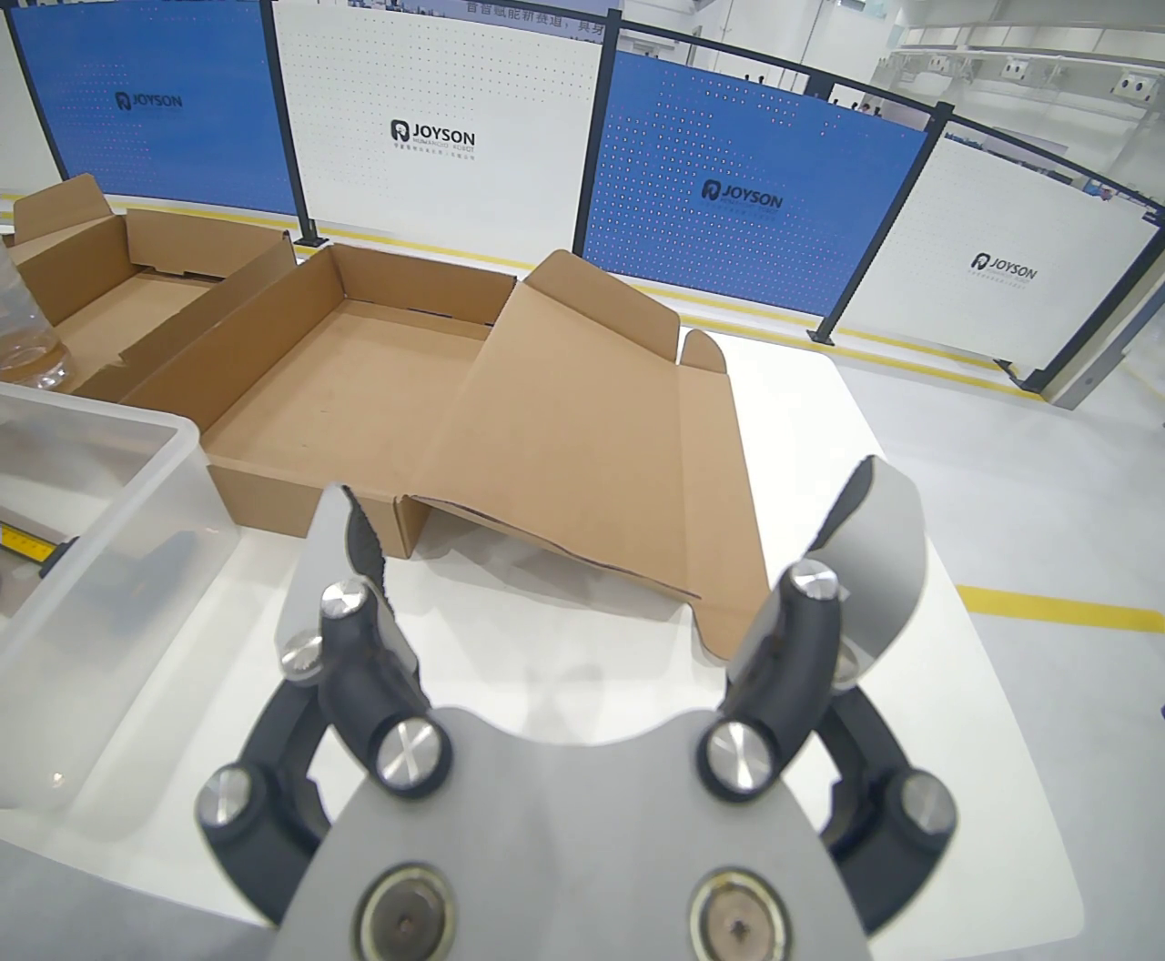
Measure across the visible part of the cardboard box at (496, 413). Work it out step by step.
True span ≈ 48.2 cm
Edge pixels: (205, 332), (748, 483)
Apparent span = sqrt((748 - 205)^2 + (483 - 332)^2) = 564 px
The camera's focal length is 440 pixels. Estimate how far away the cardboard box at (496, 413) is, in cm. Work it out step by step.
Depth = focal length * true span / apparent span = 440 * 48.2 / 564 = 37.6 cm
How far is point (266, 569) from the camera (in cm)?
28.1
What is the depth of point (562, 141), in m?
2.000
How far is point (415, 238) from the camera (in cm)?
240.0
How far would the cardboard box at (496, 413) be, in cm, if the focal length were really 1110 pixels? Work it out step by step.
Depth = focal length * true span / apparent span = 1110 * 48.2 / 564 = 94.9 cm
